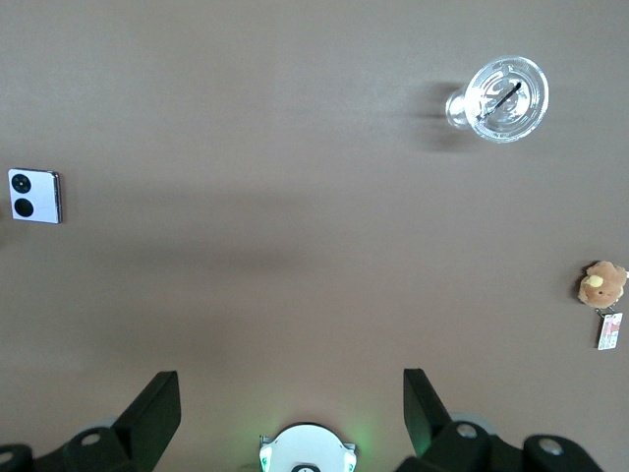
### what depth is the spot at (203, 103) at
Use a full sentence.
From the lens, the spot at (203, 103) is about 58.9 cm away.

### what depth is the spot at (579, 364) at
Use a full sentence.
From the lens, the spot at (579, 364) is about 68.2 cm away.

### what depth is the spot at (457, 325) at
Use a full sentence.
From the lens, the spot at (457, 325) is about 67.0 cm away.

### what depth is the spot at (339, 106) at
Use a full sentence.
From the lens, the spot at (339, 106) is about 58.4 cm away.

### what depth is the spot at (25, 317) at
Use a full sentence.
From the lens, the spot at (25, 317) is about 69.3 cm away.

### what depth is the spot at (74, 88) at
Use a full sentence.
From the lens, the spot at (74, 88) is about 58.8 cm away.

